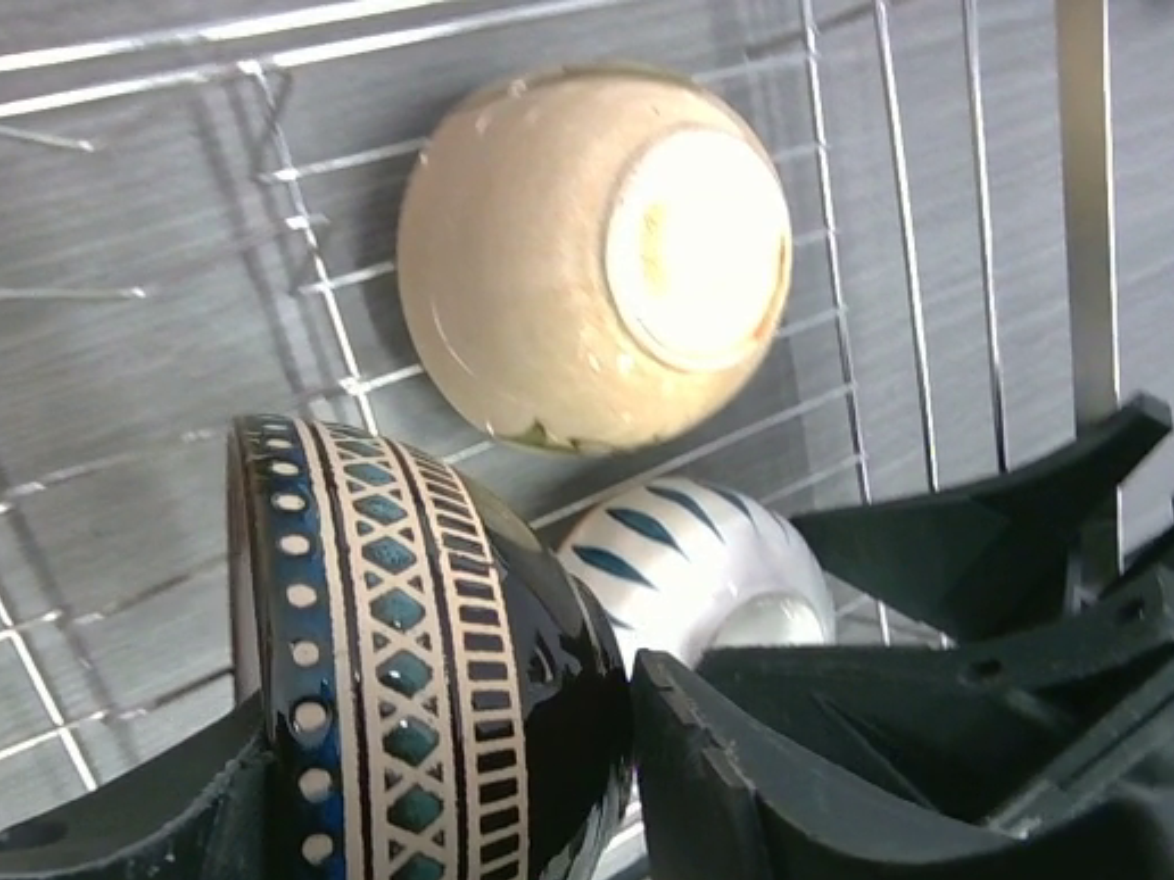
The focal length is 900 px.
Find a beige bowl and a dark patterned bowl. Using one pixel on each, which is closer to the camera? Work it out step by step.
Beige bowl: pixel (594, 233), depth: about 21.1 cm
Dark patterned bowl: pixel (440, 671), depth: about 11.5 cm
Depths: 11.5 < 21.1
Closer to the camera: dark patterned bowl
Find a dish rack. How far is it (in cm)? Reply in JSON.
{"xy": [80, 239], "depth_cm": 24.1}
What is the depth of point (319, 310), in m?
0.274
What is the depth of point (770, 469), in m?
0.371
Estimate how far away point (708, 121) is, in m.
0.216
